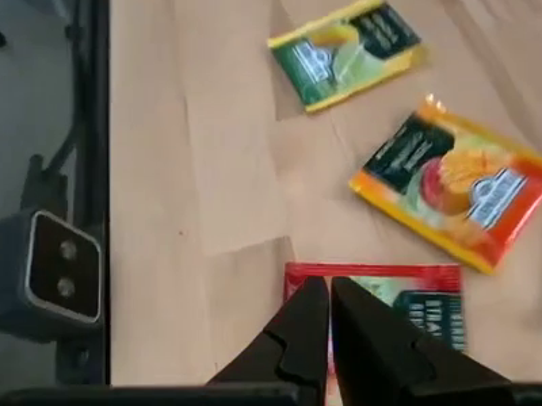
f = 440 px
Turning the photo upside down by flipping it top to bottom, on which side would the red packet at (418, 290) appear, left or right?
Right
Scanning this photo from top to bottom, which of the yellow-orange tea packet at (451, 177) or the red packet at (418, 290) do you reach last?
The red packet
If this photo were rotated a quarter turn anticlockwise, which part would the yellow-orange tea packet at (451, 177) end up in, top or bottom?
Top
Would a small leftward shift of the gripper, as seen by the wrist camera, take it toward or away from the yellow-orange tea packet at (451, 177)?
Away from
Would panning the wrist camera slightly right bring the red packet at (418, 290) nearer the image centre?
Yes
